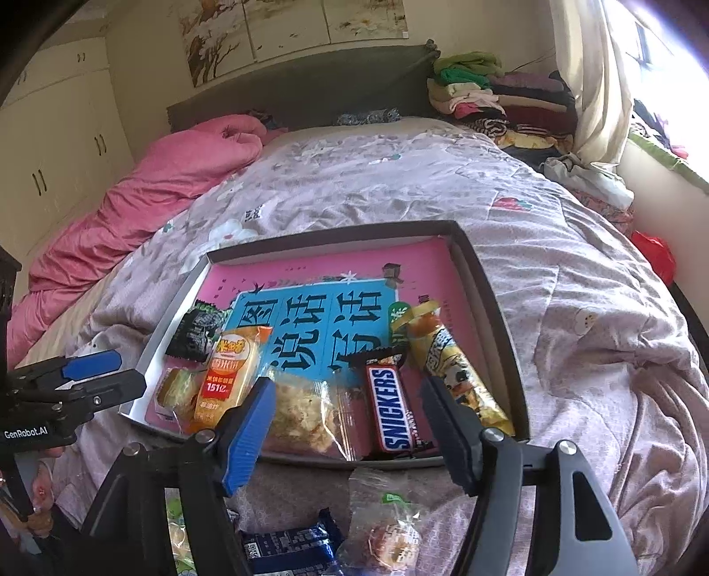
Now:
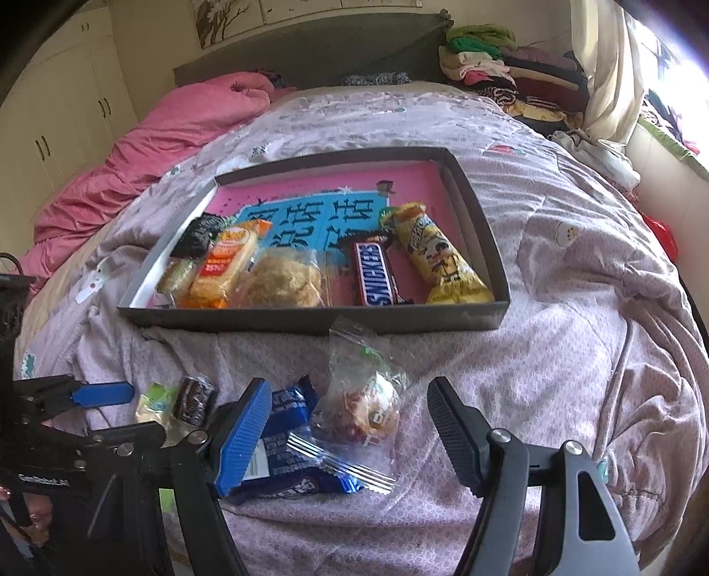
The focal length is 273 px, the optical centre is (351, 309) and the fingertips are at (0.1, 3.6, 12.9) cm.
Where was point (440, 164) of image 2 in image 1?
[449, 240]
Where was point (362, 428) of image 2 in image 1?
[386, 567]
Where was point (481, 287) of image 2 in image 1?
[502, 420]
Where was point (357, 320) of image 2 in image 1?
[377, 468]
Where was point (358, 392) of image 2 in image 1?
[381, 534]
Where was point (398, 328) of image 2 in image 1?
[417, 466]
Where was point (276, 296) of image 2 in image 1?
[288, 436]
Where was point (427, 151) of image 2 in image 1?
[435, 226]
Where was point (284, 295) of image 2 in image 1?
[296, 436]
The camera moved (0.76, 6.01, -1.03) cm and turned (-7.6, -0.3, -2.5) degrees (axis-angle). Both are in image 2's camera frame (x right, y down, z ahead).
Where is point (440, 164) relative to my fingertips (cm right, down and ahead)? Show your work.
In image 1: (449, 240)
Lens distortion: too large to triangulate
Estimated depth ≈ 25.7 cm
Right of the camera ≈ 9.8 cm
Down from the camera ≈ -15.9 cm
From the fingertips = (right, down, depth) - fingertips = (9.8, -15.9, 25.7) - (0.1, 3.6, 12.9) = (9.7, -19.5, 12.8) cm
Is that point where the fingertips would close? no
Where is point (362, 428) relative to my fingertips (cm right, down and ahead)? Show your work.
In image 1: (386, 567)
Lens distortion: too large to triangulate
Estimated depth ≈ 11.2 cm
Right of the camera ≈ 0.5 cm
Down from the camera ≈ 5.2 cm
From the fingertips = (right, down, depth) - fingertips = (0.5, 5.2, 11.2) - (0.1, 3.6, 12.9) = (0.4, 1.6, -1.7) cm
Is that point where the fingertips would close? maybe
